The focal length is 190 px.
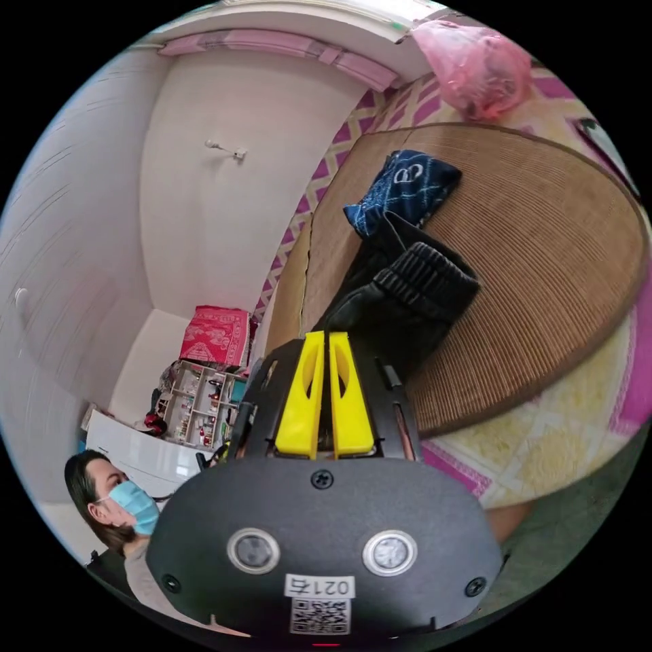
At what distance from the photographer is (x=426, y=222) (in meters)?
0.352

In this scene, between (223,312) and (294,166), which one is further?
(223,312)

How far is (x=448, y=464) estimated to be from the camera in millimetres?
203

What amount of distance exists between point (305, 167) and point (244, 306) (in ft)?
7.343

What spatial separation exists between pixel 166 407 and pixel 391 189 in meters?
3.396

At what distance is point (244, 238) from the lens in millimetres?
2097

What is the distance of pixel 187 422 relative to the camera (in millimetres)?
2257

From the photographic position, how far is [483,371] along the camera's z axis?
203mm

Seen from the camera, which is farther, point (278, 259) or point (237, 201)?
point (278, 259)

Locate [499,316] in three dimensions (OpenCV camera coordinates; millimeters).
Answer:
(224, -20, 195)

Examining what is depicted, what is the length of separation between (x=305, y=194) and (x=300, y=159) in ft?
1.239

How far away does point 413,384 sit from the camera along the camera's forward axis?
30.7cm

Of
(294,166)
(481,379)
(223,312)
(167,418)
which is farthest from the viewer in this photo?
(223,312)

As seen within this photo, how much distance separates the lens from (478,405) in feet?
0.647

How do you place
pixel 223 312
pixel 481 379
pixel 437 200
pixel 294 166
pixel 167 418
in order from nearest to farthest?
pixel 481 379
pixel 437 200
pixel 294 166
pixel 167 418
pixel 223 312

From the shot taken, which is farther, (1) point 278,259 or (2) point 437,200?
(1) point 278,259

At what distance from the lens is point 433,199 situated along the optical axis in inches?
12.15

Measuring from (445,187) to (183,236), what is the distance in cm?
287.8

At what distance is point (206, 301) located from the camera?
2881 mm

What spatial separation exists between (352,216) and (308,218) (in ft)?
5.587

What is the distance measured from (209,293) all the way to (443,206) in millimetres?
3278

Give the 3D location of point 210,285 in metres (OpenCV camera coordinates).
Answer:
(-1.831, -0.706, 2.625)

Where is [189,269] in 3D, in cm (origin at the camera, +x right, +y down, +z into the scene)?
(-208.2, -92.0, 234.9)
